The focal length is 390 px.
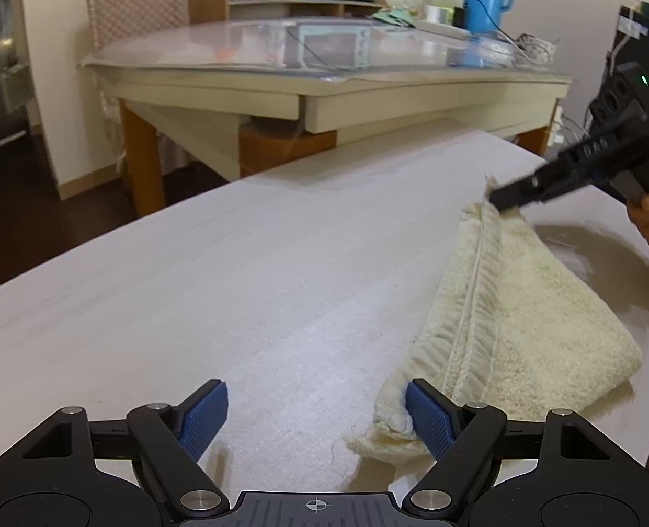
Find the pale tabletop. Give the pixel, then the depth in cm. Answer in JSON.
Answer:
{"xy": [157, 287], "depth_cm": 24.2}

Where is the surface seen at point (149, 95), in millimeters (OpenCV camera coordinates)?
(-208, -206, 410)

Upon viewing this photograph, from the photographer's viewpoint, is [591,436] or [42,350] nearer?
[591,436]

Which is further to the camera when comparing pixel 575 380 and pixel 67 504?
pixel 575 380

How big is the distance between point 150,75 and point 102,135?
1415 mm

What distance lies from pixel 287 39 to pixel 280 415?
55.8cm

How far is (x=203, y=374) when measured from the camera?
194 mm

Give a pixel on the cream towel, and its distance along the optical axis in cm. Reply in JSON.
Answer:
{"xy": [518, 313], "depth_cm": 22.9}

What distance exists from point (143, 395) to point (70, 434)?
0.379ft

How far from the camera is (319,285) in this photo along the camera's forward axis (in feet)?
0.827

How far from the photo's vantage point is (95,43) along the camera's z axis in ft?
3.695

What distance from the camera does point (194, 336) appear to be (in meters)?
0.213

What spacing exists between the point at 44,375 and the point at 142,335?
6.8cm

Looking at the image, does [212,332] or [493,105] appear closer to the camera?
[212,332]

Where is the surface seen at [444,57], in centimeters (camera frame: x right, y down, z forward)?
(19.3, -33.3, 54.9)

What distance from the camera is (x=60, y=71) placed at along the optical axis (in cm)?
120.1

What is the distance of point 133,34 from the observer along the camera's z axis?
1215 mm

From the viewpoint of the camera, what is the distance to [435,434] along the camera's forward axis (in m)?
0.110

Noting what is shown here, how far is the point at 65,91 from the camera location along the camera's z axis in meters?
1.265
